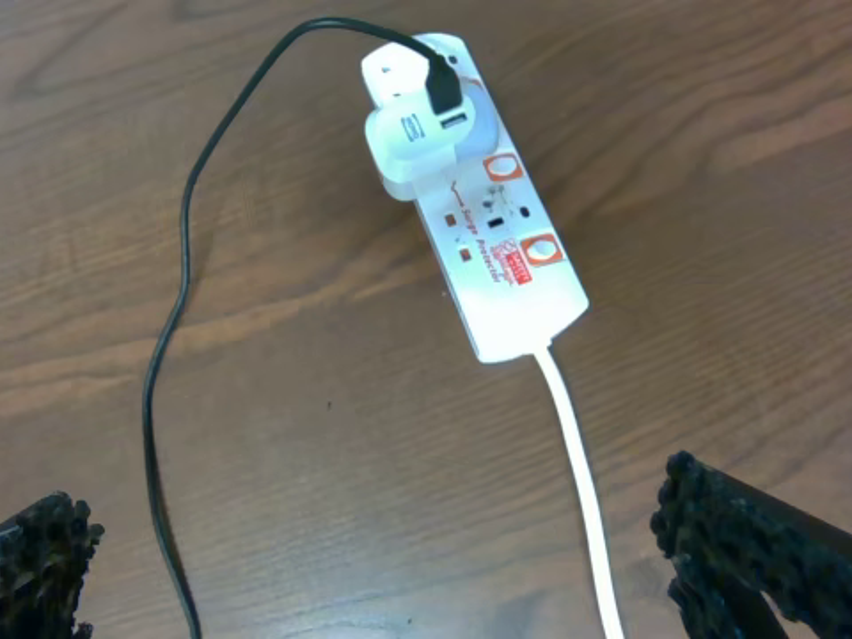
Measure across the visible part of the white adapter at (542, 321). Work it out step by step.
Physical size ≈ 6.5 cm
Opposite edges: (477, 354), (587, 300)
Size in the image = sqrt((587 - 477)^2 + (354 - 300)^2) = 123 px
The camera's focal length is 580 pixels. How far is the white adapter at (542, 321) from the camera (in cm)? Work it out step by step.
Distance from the camera = focal length * physical size / size in the image = 580 * 6.5 / 123 = 30.7 cm
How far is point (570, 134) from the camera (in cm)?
35.5
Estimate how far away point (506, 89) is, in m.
0.369
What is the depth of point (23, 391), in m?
0.369
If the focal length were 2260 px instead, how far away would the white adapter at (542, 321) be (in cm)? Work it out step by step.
Distance from the camera = focal length * physical size / size in the image = 2260 * 6.5 / 123 = 119.4 cm
